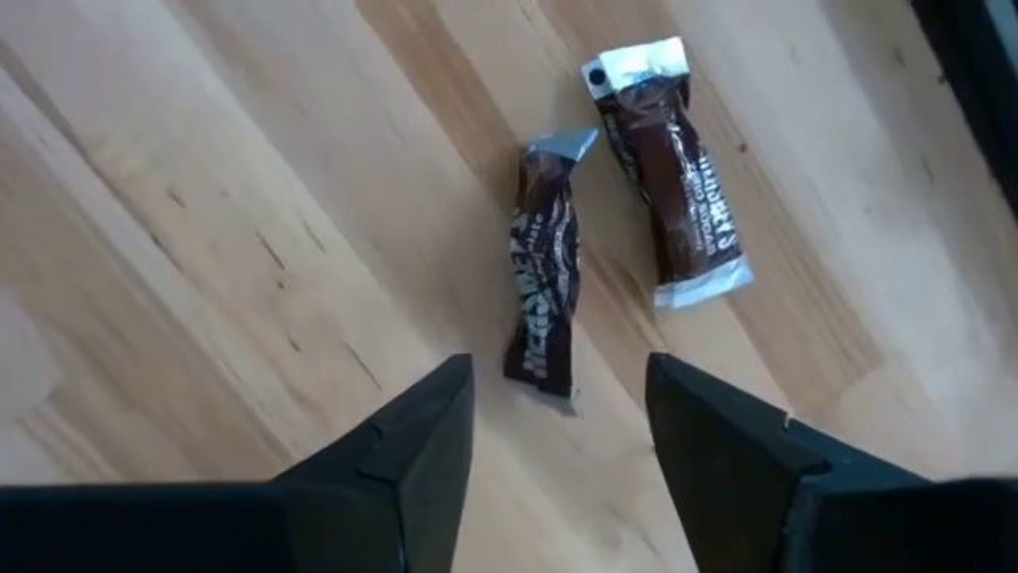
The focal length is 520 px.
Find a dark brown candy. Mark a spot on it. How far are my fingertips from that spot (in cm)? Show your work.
Where the fingertips would meet: at (568, 374), depth ≈ 10.9 cm
Dark brown candy: at (546, 229), depth ≈ 15.0 cm
Forward = object depth - fingertip depth = 15.0 - 10.9 = 4.1 cm
Right of the fingertips ≈ -0.2 cm
Down from the fingertips ≈ -3.5 cm
Distance = sqrt(forward^2 + right^2 + down^2) = sqrt(4.1^2 + (-0.2)^2 + (-3.5)^2) = 5.4 cm
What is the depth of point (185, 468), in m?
0.17
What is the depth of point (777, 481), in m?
0.06
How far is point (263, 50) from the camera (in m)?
0.15
